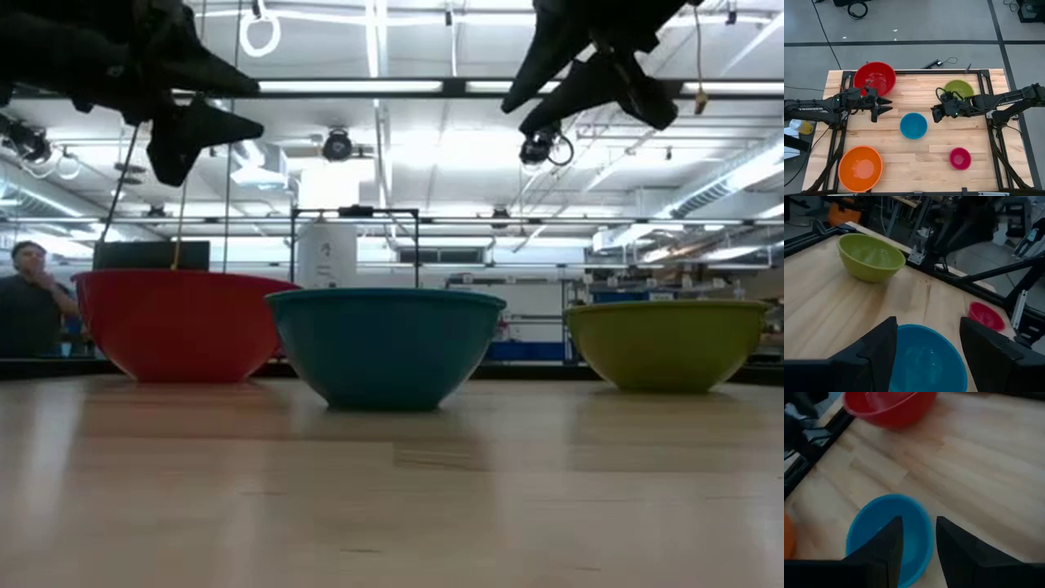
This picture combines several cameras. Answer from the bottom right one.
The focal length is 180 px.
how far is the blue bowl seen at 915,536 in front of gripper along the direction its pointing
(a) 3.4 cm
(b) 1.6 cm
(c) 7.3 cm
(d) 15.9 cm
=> d
